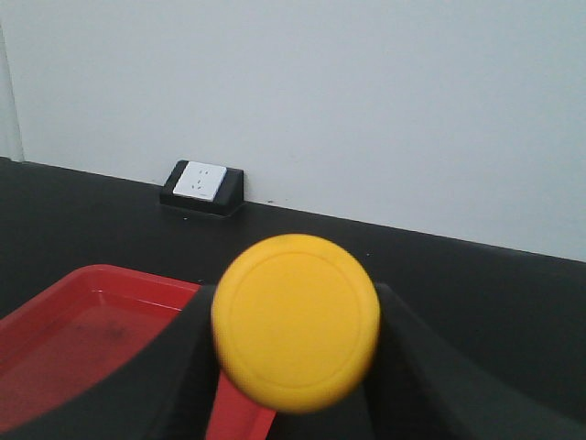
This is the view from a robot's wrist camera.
What's farther from the viewpoint: the yellow switch located at 295,321 or the spot at 330,238?
1. the yellow switch located at 295,321
2. the spot at 330,238
2

Which is the more faraway one, the spot at 65,346 or the spot at 471,137?
1. the spot at 65,346
2. the spot at 471,137
2

Tell me the distance from the camera to the spot at 234,361.
1. 10 centimetres
2. 4 centimetres
3. 6 centimetres
1

